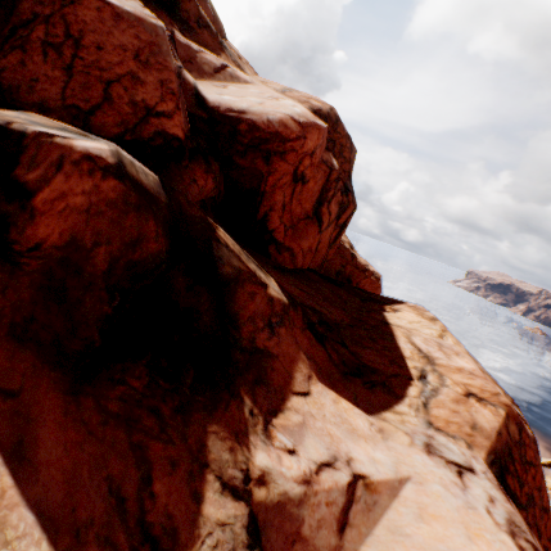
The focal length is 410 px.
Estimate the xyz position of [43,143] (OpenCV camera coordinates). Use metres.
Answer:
(-3.77, -2.14, 6.23)

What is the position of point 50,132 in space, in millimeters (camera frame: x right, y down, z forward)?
(-3770, -2391, 6465)

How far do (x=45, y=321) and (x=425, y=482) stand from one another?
28.2 feet

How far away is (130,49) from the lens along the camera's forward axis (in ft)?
33.9

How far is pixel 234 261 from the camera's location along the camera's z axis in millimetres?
10007

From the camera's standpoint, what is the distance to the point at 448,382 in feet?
42.8

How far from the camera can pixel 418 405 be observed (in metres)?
11.9

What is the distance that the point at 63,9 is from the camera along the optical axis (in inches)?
374

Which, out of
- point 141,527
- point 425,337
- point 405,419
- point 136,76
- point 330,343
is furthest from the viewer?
point 425,337

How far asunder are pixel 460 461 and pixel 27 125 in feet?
39.0

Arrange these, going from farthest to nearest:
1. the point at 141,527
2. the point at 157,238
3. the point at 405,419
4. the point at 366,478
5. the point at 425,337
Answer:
the point at 425,337 → the point at 405,419 → the point at 366,478 → the point at 157,238 → the point at 141,527

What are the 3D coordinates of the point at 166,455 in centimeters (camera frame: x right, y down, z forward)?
(-181, 294, 658)

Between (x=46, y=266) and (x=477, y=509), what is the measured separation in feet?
33.2

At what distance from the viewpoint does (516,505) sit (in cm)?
1130

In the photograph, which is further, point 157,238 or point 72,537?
point 157,238

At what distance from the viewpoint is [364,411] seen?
422 inches

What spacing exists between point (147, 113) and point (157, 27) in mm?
2460

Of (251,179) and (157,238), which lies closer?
(157,238)

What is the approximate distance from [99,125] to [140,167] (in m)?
2.88

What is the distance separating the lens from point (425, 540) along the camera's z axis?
8.36 m

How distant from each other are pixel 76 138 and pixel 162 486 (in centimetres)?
599

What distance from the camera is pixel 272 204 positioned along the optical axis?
1493cm

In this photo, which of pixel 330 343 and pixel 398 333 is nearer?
pixel 330 343
